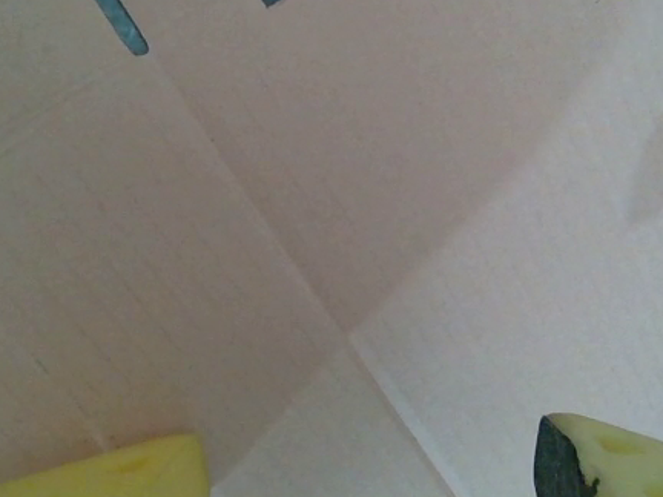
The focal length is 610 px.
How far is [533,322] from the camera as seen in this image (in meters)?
0.12

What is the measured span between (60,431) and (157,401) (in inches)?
0.55

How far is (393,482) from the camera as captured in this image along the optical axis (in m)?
0.11

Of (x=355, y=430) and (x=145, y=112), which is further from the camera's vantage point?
(x=355, y=430)

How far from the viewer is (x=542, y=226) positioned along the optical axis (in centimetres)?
11.6

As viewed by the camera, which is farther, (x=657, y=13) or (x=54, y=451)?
(x=657, y=13)

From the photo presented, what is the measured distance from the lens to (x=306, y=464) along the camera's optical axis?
0.351 feet

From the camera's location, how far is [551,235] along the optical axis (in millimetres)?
117

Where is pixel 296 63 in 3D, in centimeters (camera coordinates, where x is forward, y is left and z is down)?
(9.3, 0.5, -2.9)

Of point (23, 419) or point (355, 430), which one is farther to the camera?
point (355, 430)

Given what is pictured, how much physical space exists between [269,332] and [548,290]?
5.7 cm

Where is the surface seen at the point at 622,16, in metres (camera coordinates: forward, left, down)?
(0.114, -0.057, -0.046)

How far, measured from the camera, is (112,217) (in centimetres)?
8.8

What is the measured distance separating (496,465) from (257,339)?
2.32 inches

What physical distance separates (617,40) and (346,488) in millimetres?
100

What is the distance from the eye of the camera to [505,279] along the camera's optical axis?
4.53 inches

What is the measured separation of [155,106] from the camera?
0.09 metres

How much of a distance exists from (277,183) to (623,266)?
78mm

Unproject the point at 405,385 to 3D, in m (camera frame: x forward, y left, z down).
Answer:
(0.111, -0.014, 0.025)

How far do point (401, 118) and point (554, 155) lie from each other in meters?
0.03

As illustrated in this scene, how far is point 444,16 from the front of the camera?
10.0 centimetres
